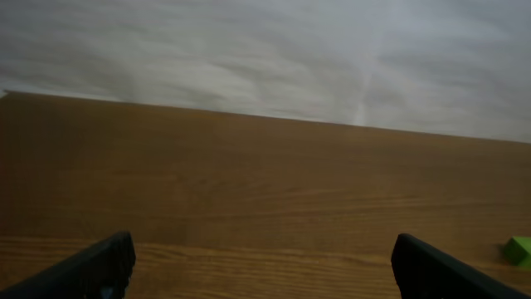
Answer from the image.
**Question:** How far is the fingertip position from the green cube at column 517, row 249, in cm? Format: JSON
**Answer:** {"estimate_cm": 40.7}

